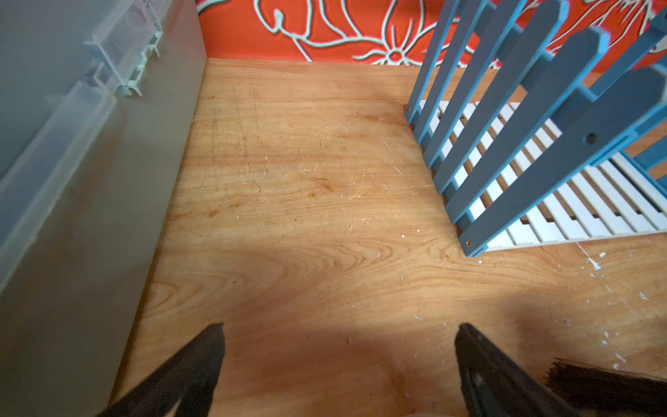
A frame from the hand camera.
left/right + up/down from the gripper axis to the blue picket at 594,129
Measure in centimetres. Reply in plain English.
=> Translate 13.1 centimetres to the right and 6.5 centimetres up.
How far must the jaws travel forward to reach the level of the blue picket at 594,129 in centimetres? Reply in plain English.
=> 5.9 centimetres in the pointing direction.
